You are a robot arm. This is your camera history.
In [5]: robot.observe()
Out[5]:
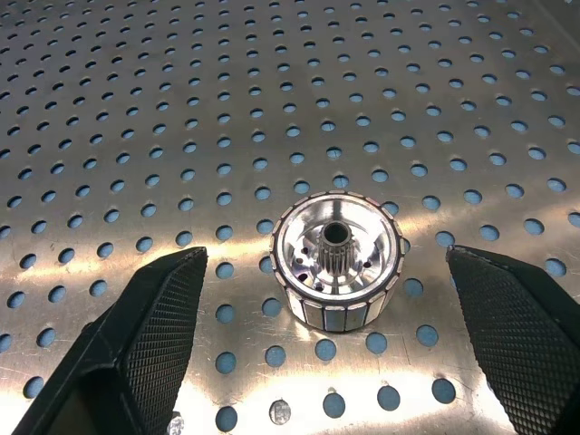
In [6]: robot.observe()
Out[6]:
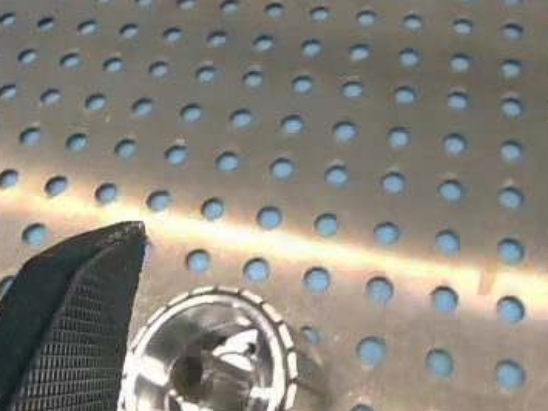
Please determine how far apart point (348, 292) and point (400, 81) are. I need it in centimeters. Somewhere around 9.2 centimetres.
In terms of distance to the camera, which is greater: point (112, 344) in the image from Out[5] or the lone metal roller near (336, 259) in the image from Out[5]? The lone metal roller near (336, 259) in the image from Out[5], it's more distant.
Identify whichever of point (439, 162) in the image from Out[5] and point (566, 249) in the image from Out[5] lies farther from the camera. Farther: point (439, 162) in the image from Out[5]
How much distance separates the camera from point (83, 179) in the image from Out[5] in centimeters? It's about 20.2 centimetres away.
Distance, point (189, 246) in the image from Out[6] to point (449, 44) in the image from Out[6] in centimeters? About 13.7 centimetres, straight-line.
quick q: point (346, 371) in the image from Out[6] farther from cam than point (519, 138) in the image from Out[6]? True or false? false
